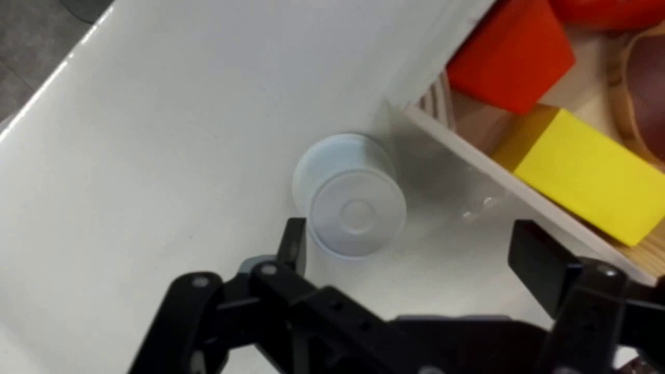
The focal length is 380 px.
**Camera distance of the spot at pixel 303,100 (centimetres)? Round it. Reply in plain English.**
The camera sees the spot at pixel 303,100 at a depth of 18 cm.

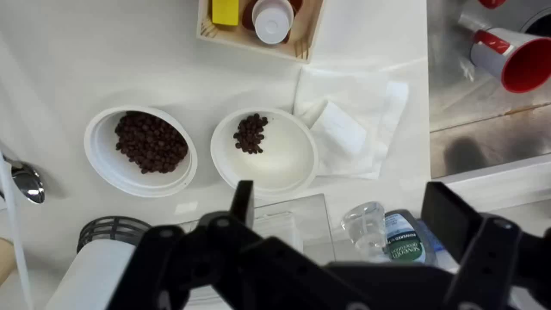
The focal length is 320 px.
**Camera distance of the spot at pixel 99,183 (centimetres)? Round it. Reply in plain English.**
The camera sees the spot at pixel 99,183 at a depth of 55 cm.

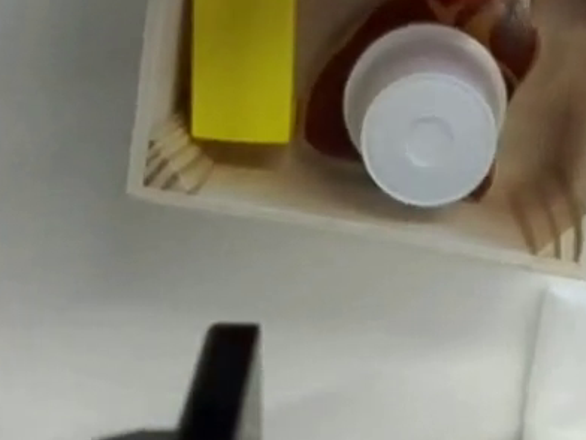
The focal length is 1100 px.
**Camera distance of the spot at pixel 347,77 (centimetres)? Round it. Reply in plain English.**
The camera sees the spot at pixel 347,77 at a depth of 35 cm.

